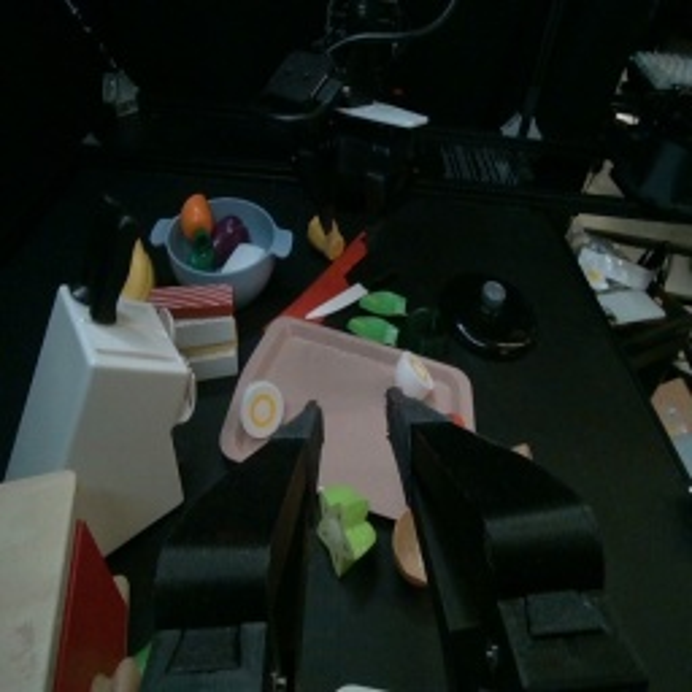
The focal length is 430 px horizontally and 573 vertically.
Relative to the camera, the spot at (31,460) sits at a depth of twenty-seven centimetres.
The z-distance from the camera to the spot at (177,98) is seventy-six centimetres.
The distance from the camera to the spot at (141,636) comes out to twenty-eight centimetres.
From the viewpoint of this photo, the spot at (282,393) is forty-one centimetres away.
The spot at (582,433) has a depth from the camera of forty-one centimetres.
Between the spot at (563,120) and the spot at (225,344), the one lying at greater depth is the spot at (563,120).
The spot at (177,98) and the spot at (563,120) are seventy centimetres apart.
